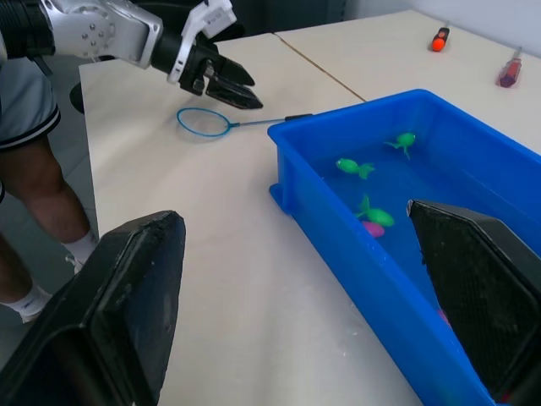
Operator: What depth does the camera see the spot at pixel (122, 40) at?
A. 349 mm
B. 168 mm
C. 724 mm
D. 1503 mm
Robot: A.
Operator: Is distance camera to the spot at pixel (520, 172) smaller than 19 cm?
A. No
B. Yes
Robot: A.
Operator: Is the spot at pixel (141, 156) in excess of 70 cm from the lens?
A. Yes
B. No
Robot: B.
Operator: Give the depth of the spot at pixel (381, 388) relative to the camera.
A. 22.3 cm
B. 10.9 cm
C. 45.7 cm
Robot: A.
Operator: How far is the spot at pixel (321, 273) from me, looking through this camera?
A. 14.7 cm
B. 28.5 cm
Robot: B.
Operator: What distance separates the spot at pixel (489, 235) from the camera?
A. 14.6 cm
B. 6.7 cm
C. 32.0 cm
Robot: B.
